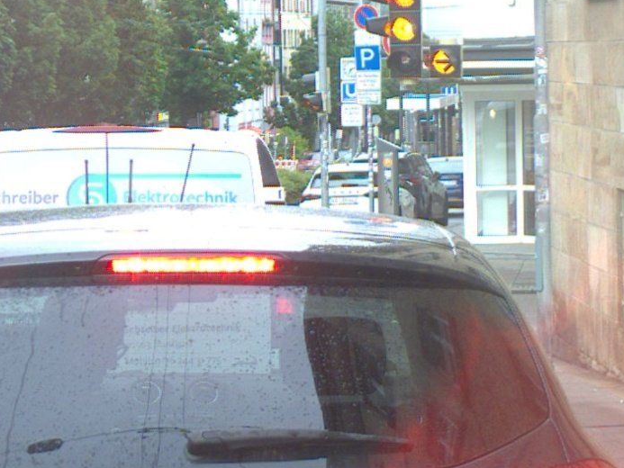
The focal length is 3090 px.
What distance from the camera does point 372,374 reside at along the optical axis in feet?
17.3

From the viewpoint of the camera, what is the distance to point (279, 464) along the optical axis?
5.27 meters

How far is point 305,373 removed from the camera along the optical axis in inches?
210

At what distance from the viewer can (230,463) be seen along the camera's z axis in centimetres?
521

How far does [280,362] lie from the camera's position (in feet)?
17.4

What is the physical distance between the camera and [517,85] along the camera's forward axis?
42.3 meters

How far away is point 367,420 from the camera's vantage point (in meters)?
5.19
